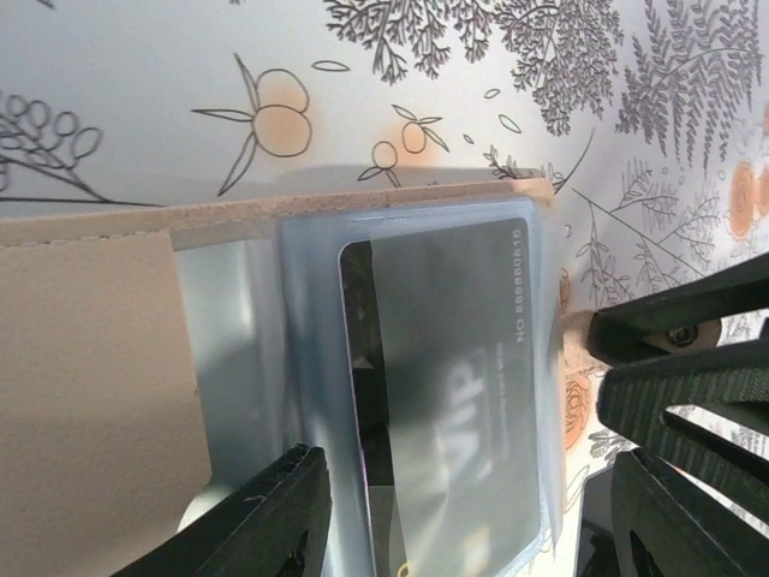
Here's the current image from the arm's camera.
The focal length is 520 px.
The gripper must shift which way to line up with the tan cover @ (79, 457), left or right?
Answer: Left
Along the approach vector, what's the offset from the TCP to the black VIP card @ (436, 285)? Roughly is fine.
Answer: About 1 inch
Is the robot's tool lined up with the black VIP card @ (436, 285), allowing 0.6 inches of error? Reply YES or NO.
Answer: NO
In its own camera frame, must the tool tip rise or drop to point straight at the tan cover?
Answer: Up
